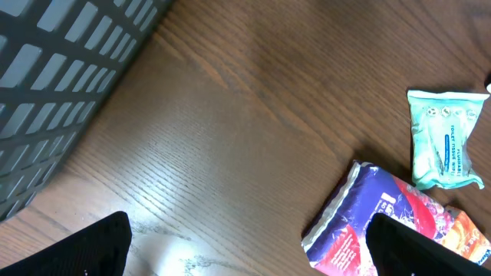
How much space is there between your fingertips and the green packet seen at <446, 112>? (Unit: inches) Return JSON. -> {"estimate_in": 12.3}
